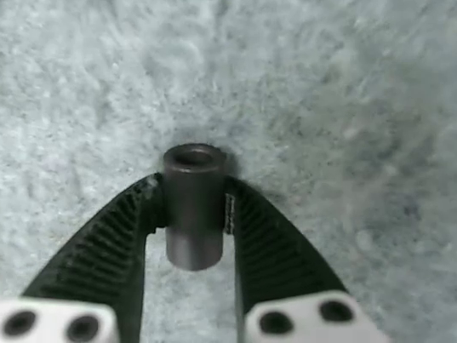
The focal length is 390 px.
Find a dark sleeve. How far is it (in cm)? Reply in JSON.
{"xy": [195, 202], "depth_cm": 10.5}
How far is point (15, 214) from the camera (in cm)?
12.8
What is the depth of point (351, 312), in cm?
7.8
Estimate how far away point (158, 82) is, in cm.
10.7
